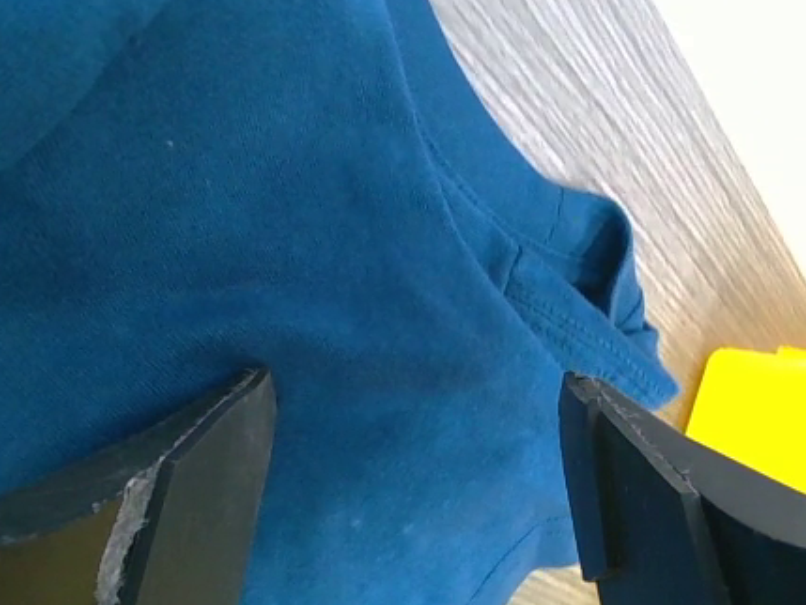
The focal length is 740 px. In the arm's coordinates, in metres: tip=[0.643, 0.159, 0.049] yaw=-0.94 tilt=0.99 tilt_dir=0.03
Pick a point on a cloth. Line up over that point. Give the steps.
Cloth: pixel (162, 141)
Going straight down, the gripper lands at: (369, 382)
Gap right in the image ≈ -0.045 m
Gap up in the image ≈ 0.048 m
Image right, in the arm's axes = (cos(yaw), sin(yaw)) = (cos(-0.94), sin(-0.94)) = (0.590, -0.808)
Image up, in the arm's axes = (-sin(yaw), cos(yaw)) = (0.808, 0.590)
Move = gap right * image right + gap up * image up = -0.045 * (0.590, -0.808) + 0.048 * (0.808, 0.590) = (0.012, 0.065) m
New position = tip + move = (0.643, 0.159) + (0.012, 0.065) = (0.655, 0.224) m
Distance to move = sqrt(0.012^2 + 0.065^2) = 0.066 m
Lined up already (within 0.02 m)? 0.066 >= 0.02, so no
